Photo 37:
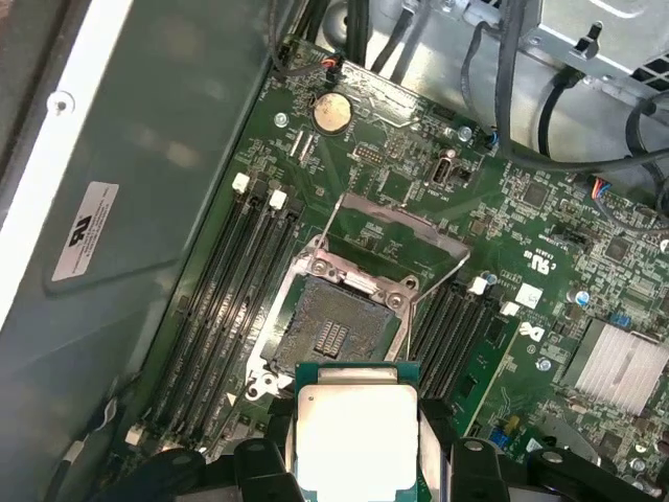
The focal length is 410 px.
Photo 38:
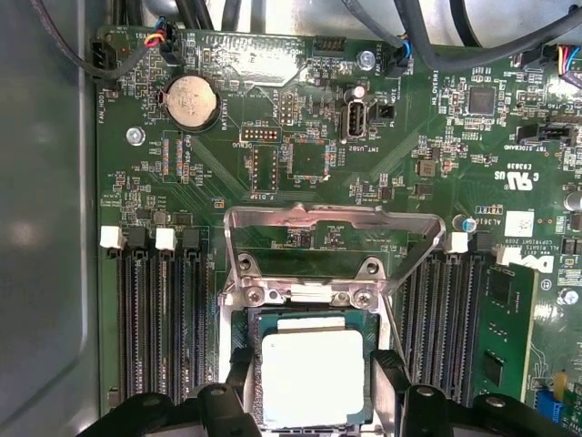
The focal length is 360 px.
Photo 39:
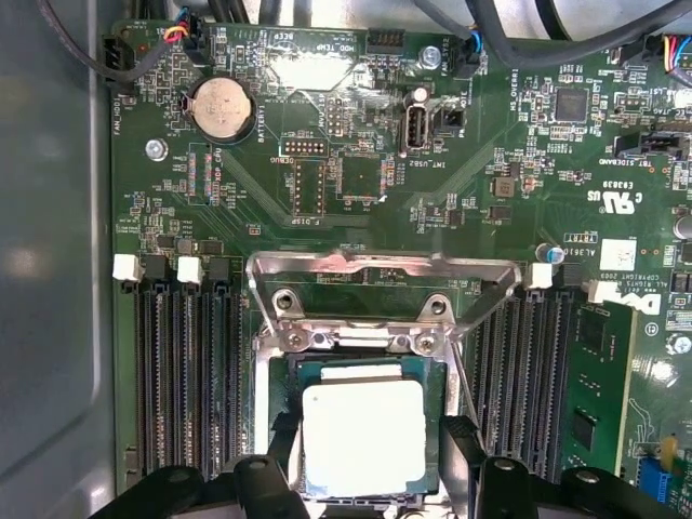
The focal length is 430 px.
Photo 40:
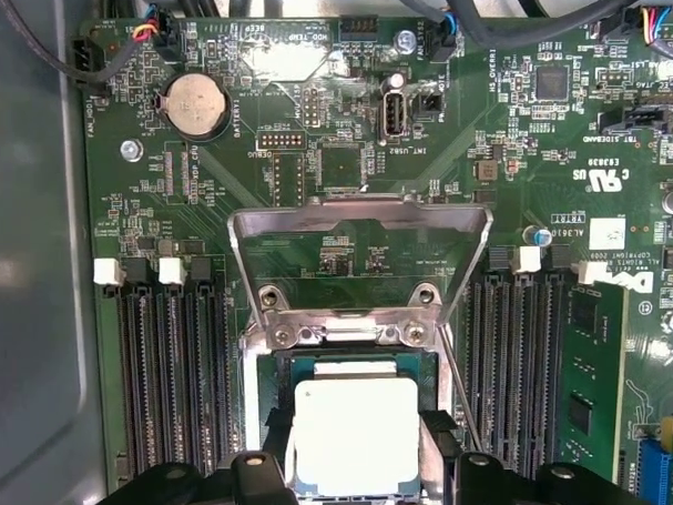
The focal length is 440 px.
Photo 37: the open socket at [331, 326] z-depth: 0.235 metres
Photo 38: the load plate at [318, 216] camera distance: 0.157 metres
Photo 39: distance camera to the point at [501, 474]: 0.095 metres
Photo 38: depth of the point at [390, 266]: 0.161 metres
